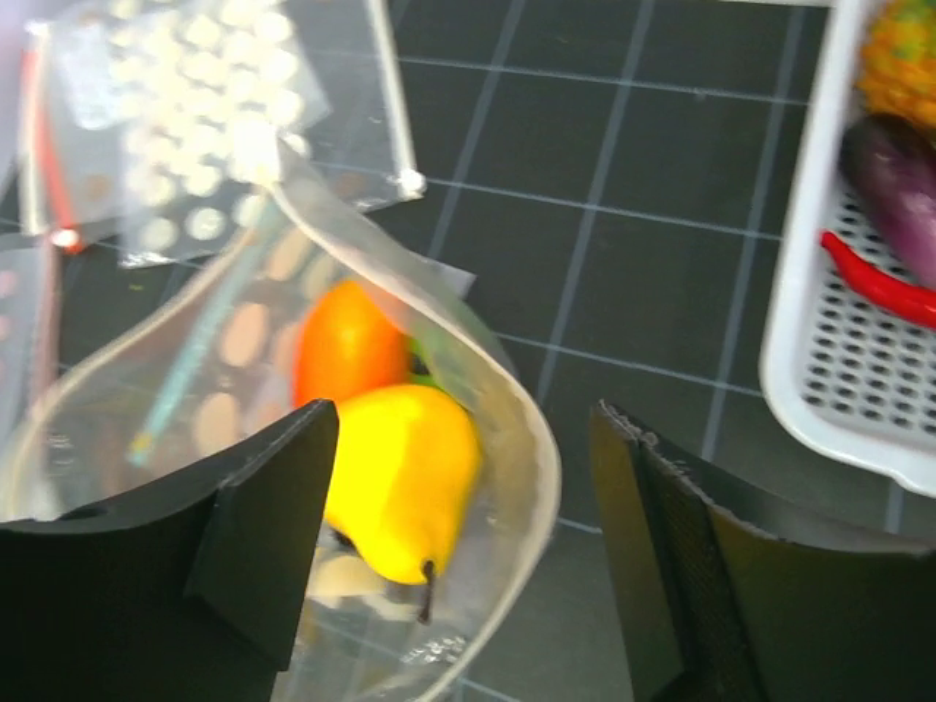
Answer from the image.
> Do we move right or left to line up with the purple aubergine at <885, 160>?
Right.
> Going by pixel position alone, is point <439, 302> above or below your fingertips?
Above.
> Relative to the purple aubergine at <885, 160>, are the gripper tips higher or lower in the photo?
Lower.
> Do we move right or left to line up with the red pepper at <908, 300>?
Right.
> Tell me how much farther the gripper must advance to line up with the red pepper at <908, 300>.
Approx. 143 millimeters.
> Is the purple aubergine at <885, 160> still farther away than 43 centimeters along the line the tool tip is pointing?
No.
